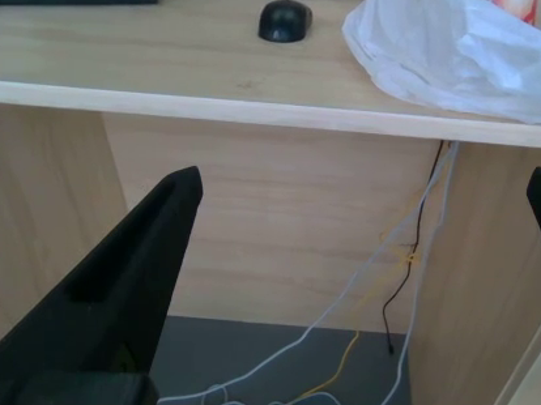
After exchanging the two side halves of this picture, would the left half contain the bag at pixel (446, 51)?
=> yes
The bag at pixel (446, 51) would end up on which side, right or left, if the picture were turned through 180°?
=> left
